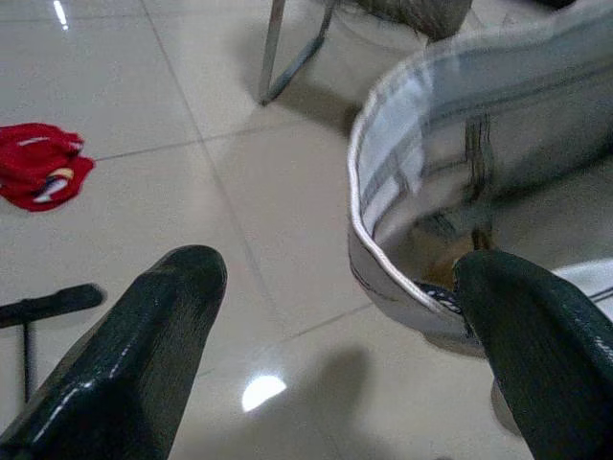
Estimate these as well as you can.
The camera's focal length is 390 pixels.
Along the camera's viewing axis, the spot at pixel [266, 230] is 0.91 m out.
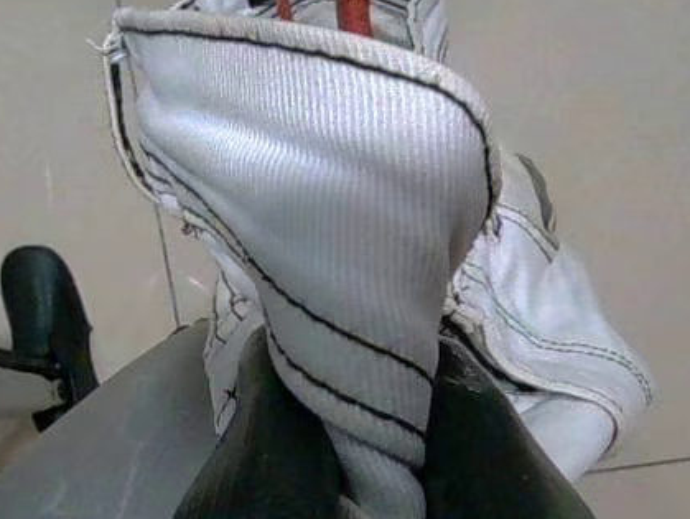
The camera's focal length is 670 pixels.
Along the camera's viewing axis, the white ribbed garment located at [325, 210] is 0.06 m out.
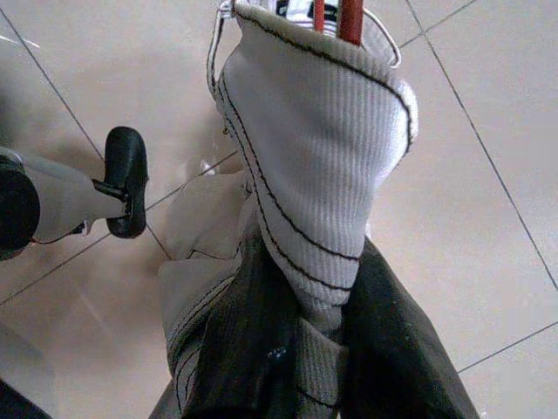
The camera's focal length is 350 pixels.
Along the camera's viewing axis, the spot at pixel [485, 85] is 0.60 m out.
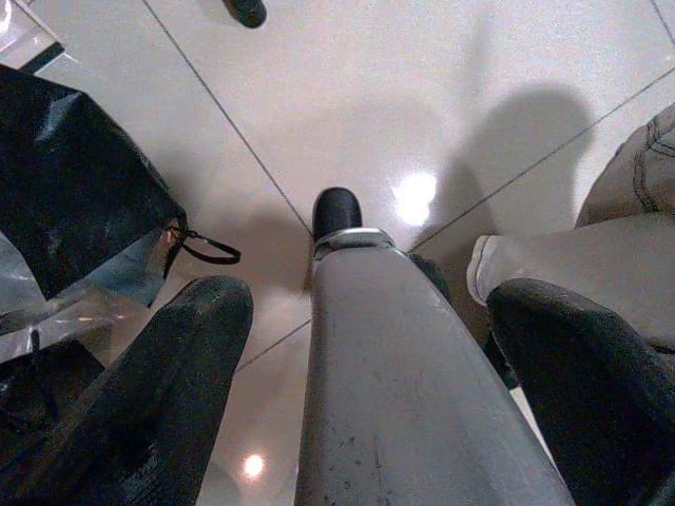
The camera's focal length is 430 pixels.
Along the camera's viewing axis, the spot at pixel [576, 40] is 0.58 m out.
